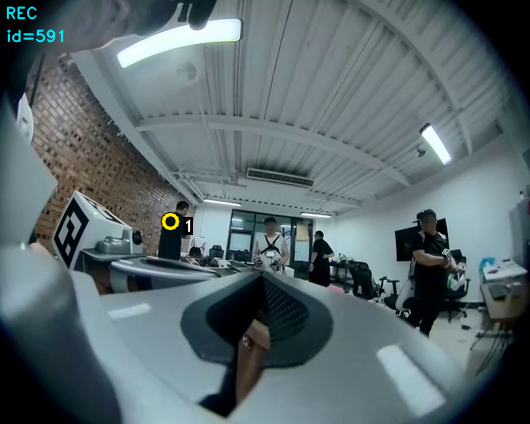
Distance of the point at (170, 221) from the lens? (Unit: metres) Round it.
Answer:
1.6
